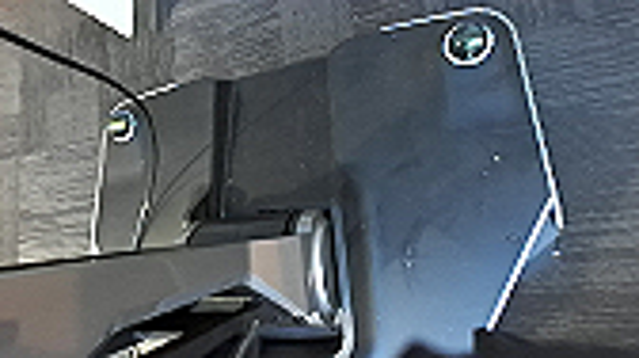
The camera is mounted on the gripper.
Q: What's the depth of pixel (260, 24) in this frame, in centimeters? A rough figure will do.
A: Approximately 81 cm.
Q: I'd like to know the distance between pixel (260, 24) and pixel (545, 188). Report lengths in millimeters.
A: Approximately 712 mm.
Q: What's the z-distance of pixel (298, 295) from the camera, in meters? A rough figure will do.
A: Approximately 0.32 m.
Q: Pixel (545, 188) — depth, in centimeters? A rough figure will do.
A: Approximately 34 cm.
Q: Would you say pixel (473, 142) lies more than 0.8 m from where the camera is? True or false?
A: False.
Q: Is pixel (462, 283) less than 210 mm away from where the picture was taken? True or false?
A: False.
